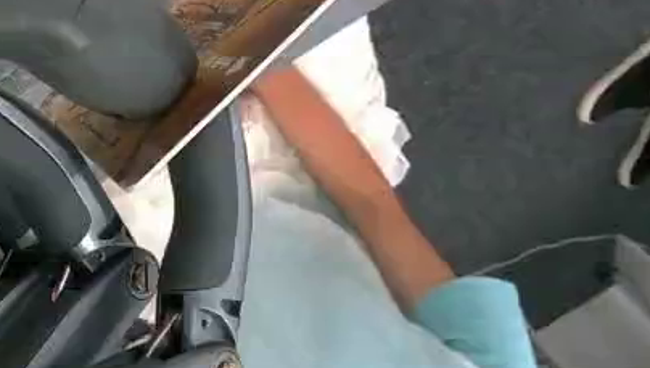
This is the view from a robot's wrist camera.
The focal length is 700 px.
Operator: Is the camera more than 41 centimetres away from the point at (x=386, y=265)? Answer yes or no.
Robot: yes
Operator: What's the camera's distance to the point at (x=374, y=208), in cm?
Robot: 80.1 centimetres, roughly.
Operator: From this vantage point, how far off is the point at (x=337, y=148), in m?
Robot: Roughly 0.813 metres from the viewpoint.
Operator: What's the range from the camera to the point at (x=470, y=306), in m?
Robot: 0.722 metres from the camera.
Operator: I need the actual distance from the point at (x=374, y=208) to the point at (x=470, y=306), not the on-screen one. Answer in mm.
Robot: Roughly 151 millimetres in a straight line.
